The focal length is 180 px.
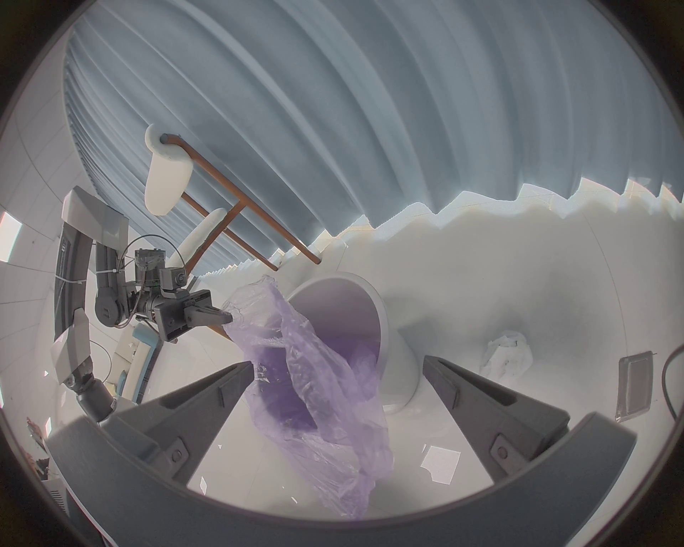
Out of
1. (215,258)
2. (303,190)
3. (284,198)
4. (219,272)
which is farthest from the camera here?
(219,272)

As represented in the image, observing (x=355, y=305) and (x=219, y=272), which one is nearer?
(x=355, y=305)

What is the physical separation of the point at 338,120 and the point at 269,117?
232 millimetres

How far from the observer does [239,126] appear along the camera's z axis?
0.44 metres

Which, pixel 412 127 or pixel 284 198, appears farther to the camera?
pixel 284 198

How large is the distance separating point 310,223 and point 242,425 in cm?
86.0

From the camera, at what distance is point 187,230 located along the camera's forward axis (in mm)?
1251

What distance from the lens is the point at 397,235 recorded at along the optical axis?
606 millimetres

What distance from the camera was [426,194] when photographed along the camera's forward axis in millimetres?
476

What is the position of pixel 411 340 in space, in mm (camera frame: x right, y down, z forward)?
(157, 149, 384)

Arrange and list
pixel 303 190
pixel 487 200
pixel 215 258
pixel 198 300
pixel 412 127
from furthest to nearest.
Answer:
pixel 215 258 → pixel 303 190 → pixel 487 200 → pixel 412 127 → pixel 198 300

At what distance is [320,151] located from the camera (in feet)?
1.55

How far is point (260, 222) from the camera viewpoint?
850mm

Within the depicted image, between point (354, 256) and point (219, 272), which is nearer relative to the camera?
point (354, 256)

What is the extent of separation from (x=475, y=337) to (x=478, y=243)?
246mm

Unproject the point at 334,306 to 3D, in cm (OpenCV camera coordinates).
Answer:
(-1.2, 5.9, 32.7)

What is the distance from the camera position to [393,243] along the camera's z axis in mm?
592

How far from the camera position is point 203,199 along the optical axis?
0.77 meters

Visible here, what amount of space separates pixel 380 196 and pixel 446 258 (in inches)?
11.26

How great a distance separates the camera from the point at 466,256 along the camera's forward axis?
0.41 meters

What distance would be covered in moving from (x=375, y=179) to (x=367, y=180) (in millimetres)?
27

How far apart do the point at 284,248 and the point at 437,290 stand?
808 mm

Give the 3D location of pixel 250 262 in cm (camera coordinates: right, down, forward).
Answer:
(-71.6, -8.7, 137.3)
